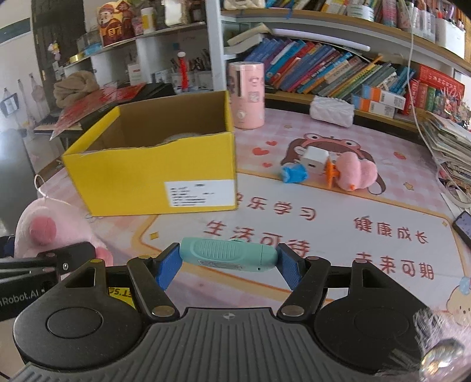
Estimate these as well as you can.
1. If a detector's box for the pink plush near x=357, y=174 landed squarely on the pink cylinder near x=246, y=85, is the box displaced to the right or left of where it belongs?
Left.
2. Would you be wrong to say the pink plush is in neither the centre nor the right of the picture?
Yes.
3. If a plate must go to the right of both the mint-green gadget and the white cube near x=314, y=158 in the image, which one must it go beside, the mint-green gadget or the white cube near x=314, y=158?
The white cube.
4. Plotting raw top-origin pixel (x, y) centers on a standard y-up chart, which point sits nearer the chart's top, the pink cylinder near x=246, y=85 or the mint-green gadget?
The mint-green gadget.
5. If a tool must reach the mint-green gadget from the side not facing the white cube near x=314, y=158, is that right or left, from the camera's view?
Left.
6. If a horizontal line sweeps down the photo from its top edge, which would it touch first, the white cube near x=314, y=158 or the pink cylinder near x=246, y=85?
The pink cylinder.
